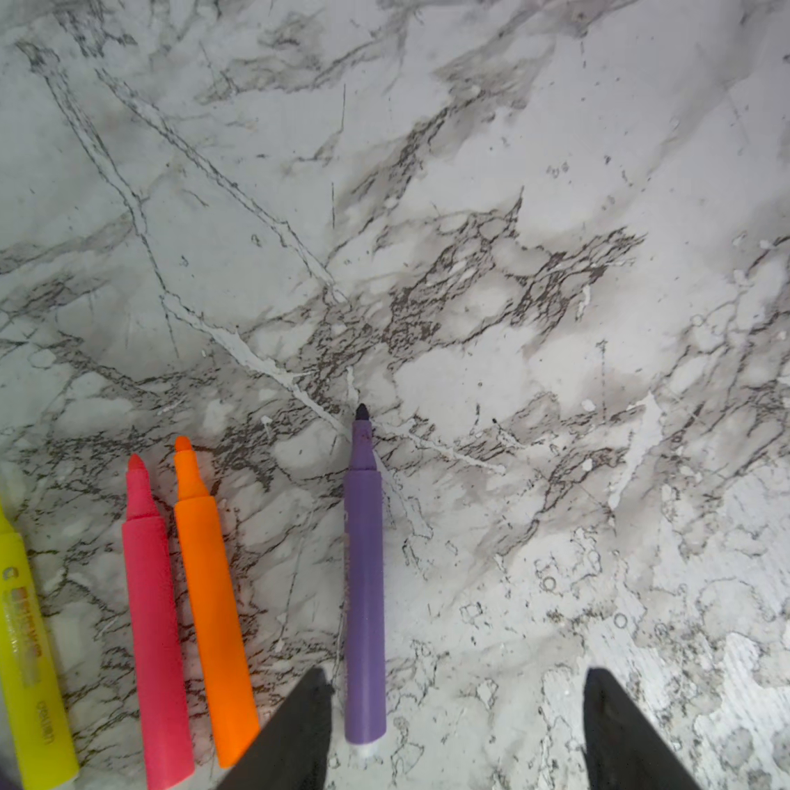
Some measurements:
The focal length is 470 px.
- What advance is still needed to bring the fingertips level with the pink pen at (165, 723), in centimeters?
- I'd say 4.7 centimeters.
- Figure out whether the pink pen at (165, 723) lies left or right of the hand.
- Left, that's it.
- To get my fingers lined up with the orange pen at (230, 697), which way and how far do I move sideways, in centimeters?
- My estimate is 8.3 centimeters to the left.
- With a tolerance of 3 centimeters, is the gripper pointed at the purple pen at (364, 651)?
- no
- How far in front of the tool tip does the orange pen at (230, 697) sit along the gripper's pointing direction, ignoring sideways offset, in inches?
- 2.0 inches from the fingertips.
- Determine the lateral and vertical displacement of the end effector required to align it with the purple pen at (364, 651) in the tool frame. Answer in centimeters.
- Shift 3.3 centimeters to the left and 6.2 centimeters down.
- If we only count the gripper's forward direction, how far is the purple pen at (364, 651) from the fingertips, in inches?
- 2.3 inches.
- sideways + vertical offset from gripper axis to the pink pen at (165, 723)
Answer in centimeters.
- To center the pink pen at (165, 723) on the tool axis, the gripper moves 10.8 centimeters to the left and 8.4 centimeters down.
